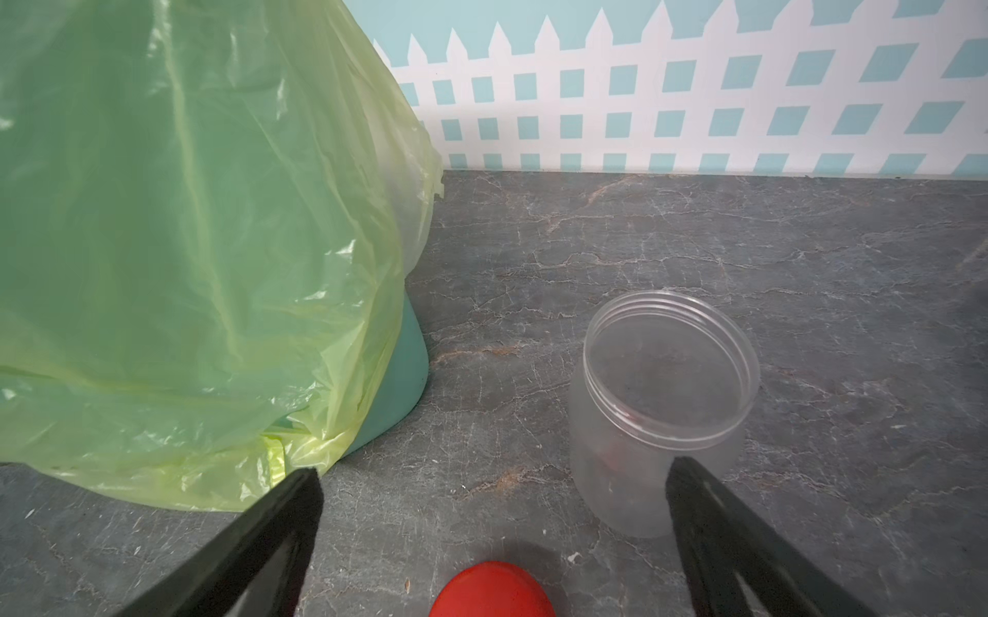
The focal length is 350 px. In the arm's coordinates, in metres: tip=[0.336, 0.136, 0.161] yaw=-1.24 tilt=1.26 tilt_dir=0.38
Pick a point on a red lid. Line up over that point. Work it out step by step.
Red lid: at (492, 587)
Spot straight below the gripper: (527, 581)
Offset right in the image ≈ -0.018 m
Offset up in the image ≈ -0.002 m
Image right, in the arm's axes = (cos(yaw), sin(yaw)) = (cos(-1.24), sin(-1.24)) = (0.325, -0.946)
Image up, in the arm's axes = (-sin(yaw), cos(yaw)) = (0.946, 0.325)
Move = offset right * image right + offset up * image up = -0.018 * (0.325, -0.946) + (-0.002) * (0.946, 0.325) = (-0.008, 0.016) m
Target = tip + move = (0.336, 0.136) + (-0.008, 0.016) = (0.328, 0.152) m
Distance to move = sqrt((-0.008)^2 + 0.016^2) = 0.018 m
Already lined up (within 0.02 m)? 0.018 < 0.02, so yes
